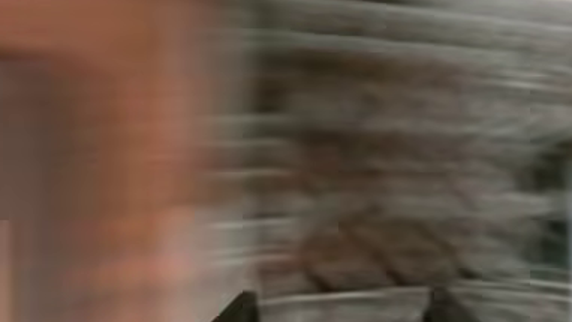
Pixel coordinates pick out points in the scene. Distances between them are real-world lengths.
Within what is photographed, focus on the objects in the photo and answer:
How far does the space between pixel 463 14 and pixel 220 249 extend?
0.251 metres

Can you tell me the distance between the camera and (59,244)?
29.5cm

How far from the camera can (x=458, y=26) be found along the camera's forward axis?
1.184 ft

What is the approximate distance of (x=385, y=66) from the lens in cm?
34.8

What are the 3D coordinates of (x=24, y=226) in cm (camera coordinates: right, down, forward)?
(-14.8, 3.8, 29.3)

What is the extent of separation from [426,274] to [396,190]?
0.061 meters

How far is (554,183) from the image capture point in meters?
0.354

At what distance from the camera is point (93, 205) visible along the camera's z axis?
0.993ft

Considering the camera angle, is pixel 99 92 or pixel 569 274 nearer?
pixel 99 92

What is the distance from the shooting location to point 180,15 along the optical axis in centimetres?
33.3

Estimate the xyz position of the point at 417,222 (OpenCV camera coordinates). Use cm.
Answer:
(9.2, 4.3, 33.2)

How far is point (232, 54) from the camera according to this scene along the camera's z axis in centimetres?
33.2

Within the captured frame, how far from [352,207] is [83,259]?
0.167m

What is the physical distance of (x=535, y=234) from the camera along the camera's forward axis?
1.127 ft

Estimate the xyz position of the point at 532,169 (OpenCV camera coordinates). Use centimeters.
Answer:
(18.8, 0.7, 35.2)

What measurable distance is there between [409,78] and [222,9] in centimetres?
14.1

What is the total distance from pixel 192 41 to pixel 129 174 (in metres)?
0.097

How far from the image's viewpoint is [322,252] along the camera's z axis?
1.037 feet

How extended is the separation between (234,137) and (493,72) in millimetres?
203

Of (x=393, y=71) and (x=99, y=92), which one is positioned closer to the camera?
(x=99, y=92)
